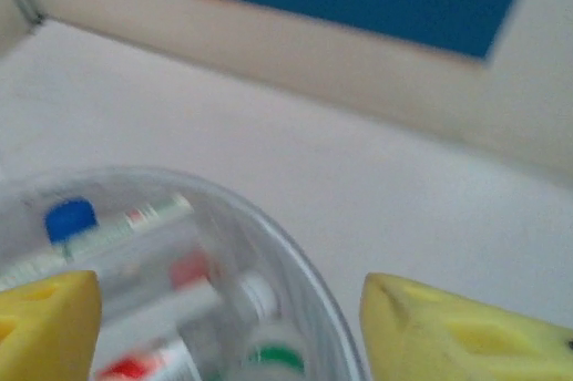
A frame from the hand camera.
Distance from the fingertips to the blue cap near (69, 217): 20 centimeters.
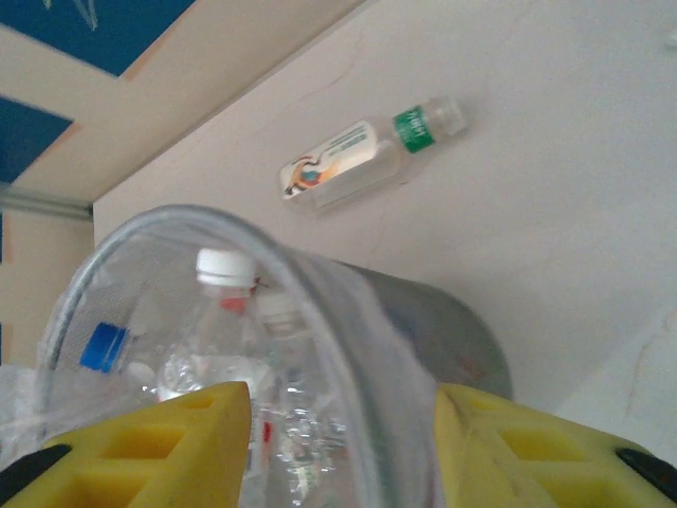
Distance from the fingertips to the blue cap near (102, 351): 23 centimeters.
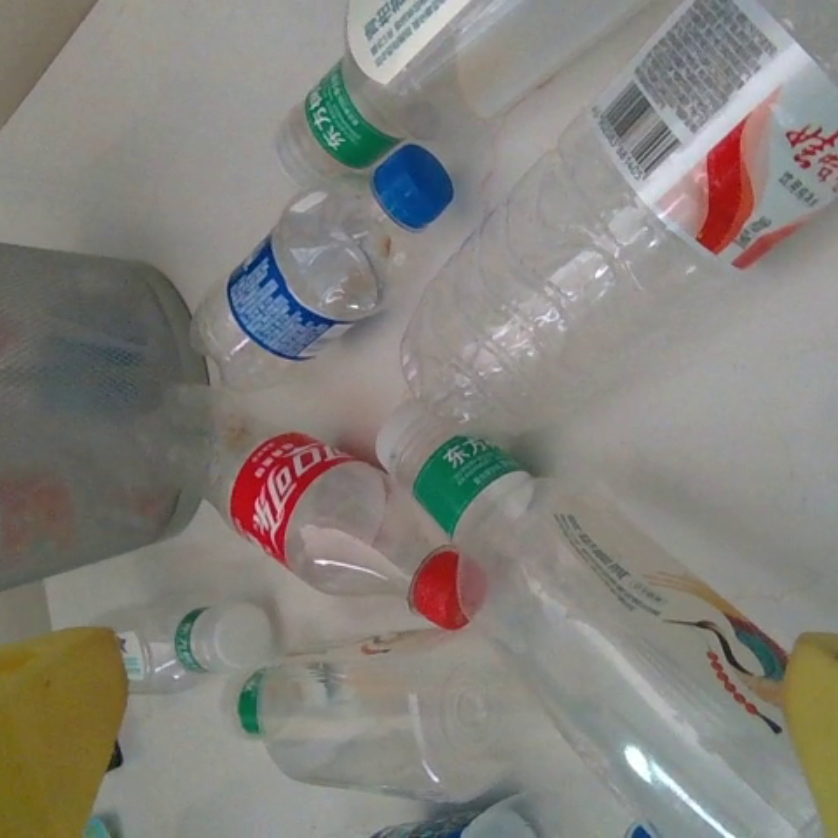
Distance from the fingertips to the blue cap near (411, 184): 21 centimeters.
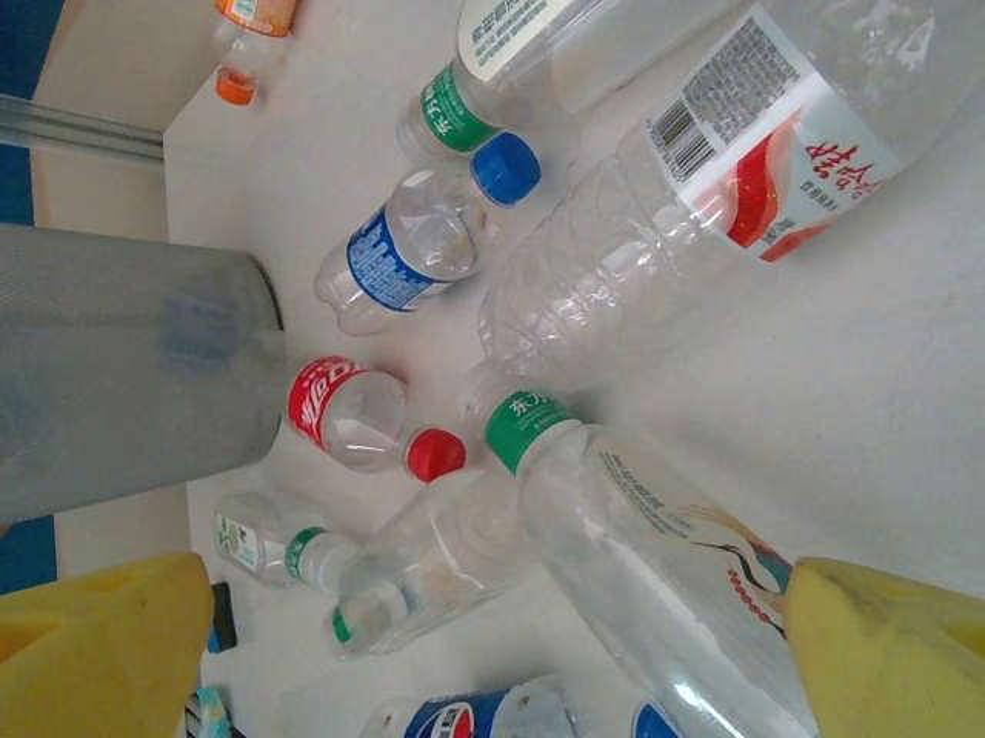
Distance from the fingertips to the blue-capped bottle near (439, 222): 23 centimeters.
